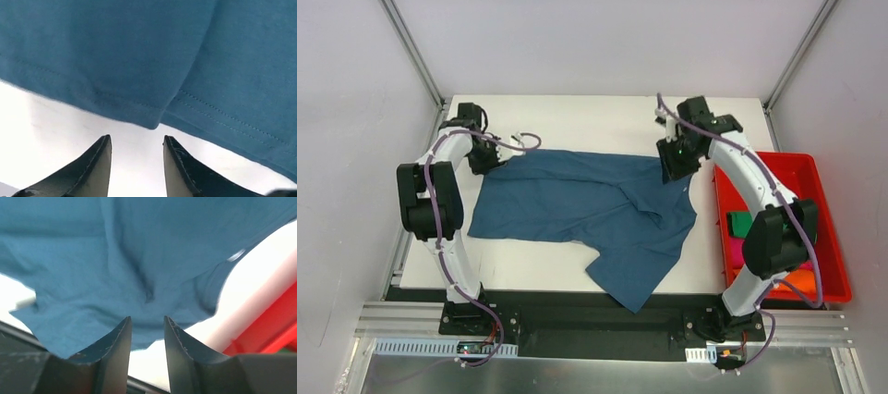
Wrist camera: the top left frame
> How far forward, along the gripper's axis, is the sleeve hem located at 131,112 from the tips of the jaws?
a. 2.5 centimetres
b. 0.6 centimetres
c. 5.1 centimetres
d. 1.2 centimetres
a
